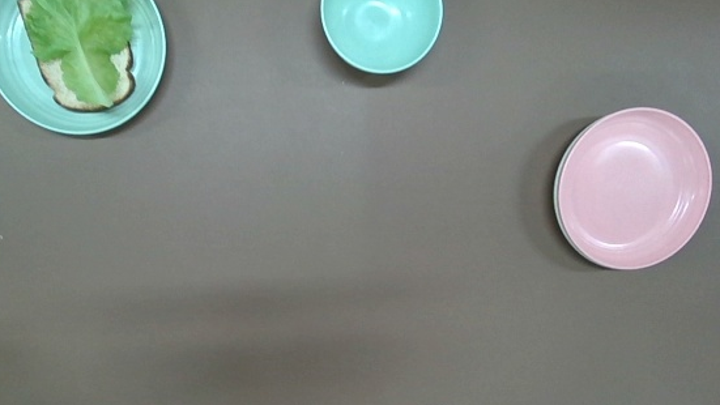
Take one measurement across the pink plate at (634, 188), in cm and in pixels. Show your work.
Physical size ≈ 19.9 cm
Edges: (633, 109), (633, 269)
Size in the image = 269 - 109 = 160 px
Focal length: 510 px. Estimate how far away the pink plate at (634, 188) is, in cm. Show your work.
Depth = focal length · physical size / size in the image = 510 · 19.9 / 160 = 63.4 cm
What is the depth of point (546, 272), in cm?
64.6
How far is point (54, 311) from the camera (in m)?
0.614
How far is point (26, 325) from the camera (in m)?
0.614
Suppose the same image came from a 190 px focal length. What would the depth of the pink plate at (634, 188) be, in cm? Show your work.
Depth = focal length · physical size / size in the image = 190 · 19.9 / 160 = 23.6 cm
